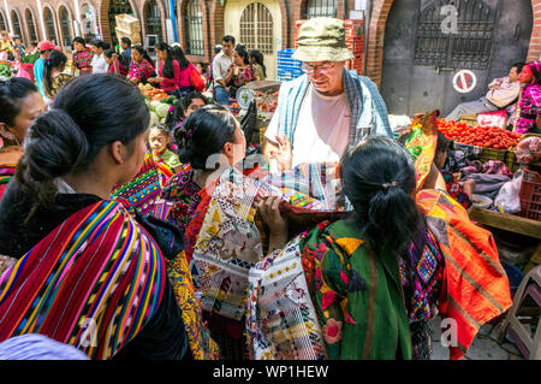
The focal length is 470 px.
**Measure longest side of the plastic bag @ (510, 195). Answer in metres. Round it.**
around 0.3m

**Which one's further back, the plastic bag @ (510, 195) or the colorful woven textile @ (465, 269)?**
the plastic bag

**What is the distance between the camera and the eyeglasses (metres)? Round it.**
around 2.5m

